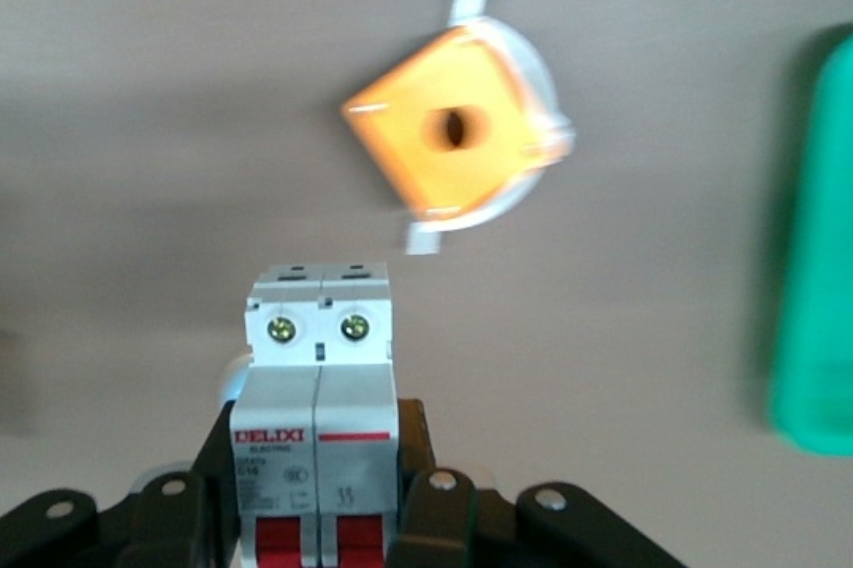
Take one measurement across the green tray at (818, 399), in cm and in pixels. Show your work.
Physical size ≈ 22.5 cm
Opposite edges: (818, 84), (818, 451)
Apparent size = 451 - 84 = 367 px
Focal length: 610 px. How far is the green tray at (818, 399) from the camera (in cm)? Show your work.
Depth = focal length · physical size / apparent size = 610 · 22.5 / 367 = 37.4 cm
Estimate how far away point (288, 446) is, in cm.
13.3
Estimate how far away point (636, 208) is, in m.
0.372
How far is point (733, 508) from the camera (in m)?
0.422
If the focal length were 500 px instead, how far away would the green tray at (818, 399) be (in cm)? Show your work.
Depth = focal length · physical size / apparent size = 500 · 22.5 / 367 = 30.7 cm
